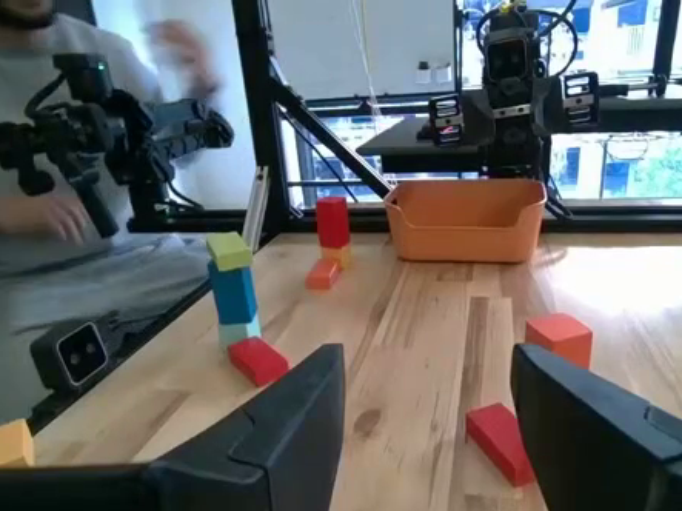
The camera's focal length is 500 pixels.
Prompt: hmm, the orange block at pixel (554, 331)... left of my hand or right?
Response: Right

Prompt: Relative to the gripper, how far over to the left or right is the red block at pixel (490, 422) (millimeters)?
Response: Right: 58 millimeters

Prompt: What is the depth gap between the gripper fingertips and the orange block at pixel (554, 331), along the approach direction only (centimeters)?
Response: 18.3 centimeters

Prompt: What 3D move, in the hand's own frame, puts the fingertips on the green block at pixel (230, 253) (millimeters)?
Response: Left: 145 millimeters, then down: 72 millimeters, then forward: 304 millimeters

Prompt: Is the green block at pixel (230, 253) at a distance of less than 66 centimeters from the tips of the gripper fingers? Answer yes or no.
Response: Yes

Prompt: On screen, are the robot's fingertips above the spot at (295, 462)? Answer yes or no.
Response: Yes

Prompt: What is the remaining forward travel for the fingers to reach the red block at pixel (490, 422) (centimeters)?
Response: 19.0 centimeters

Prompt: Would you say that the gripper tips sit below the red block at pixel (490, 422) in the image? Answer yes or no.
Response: No

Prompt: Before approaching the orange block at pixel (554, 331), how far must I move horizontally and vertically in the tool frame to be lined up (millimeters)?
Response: Right: 92 millimeters, then down: 84 millimeters

